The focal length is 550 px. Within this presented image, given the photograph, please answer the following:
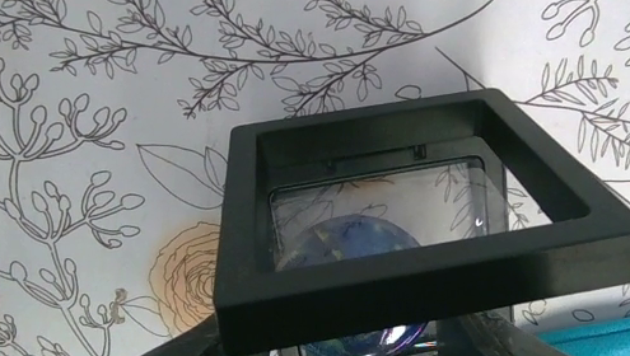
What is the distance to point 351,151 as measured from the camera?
0.143m

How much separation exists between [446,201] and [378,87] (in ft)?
0.118

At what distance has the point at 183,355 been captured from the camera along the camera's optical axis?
3.57 inches

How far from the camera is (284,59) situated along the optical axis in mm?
144

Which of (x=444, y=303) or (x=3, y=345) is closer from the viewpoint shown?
(x=444, y=303)

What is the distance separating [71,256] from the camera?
0.154m

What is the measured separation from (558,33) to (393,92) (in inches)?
1.86

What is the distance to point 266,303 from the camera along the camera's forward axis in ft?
0.272

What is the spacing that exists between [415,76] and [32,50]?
0.095m

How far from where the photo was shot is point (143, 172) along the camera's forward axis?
15.0 centimetres

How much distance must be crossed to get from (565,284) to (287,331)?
0.046 meters

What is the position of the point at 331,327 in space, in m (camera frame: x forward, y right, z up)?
(0.085, 0.003, -0.024)

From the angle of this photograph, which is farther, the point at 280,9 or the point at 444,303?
the point at 280,9

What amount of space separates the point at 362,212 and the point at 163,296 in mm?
62

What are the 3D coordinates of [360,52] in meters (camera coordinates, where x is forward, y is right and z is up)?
(0.144, 0.012, 0.032)

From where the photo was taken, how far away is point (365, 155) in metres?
0.144

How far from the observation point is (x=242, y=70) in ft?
0.474

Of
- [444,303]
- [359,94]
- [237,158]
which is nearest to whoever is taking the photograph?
[444,303]

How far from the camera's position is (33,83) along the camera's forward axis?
14.4cm

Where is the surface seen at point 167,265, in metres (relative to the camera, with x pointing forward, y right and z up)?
(0.156, -0.041, -0.025)

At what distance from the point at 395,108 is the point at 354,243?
0.117ft

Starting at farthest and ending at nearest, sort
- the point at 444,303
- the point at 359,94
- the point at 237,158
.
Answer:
the point at 359,94 > the point at 237,158 > the point at 444,303
